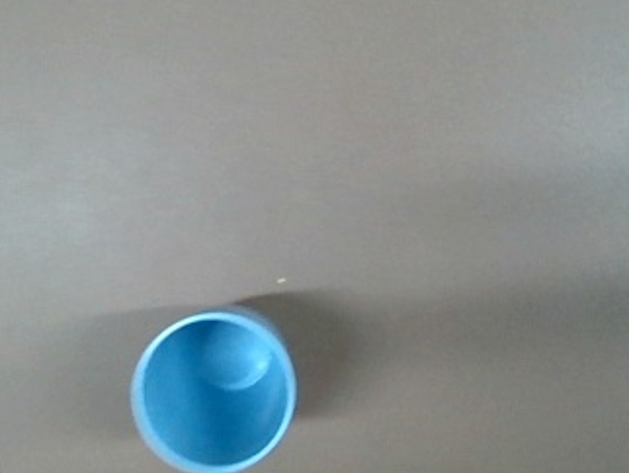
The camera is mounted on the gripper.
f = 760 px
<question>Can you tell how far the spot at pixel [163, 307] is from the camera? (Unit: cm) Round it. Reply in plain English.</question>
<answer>About 47cm from the camera.</answer>
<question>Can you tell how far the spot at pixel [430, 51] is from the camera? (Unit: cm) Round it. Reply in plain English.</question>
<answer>About 47cm from the camera.</answer>
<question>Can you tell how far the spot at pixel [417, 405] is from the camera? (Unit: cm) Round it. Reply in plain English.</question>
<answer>About 48cm from the camera.</answer>
